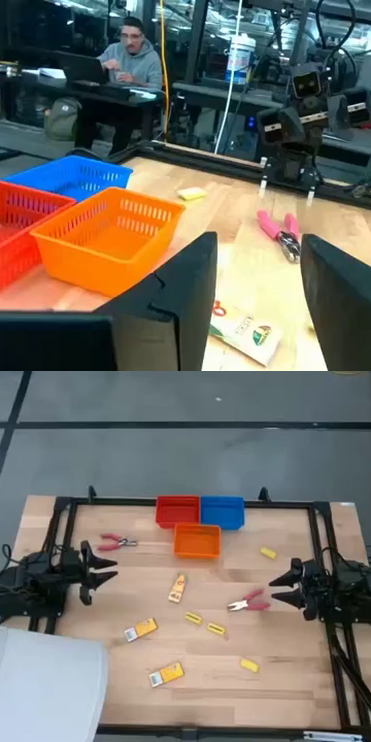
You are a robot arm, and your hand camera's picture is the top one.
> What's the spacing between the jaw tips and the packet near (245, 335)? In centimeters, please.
25 cm.
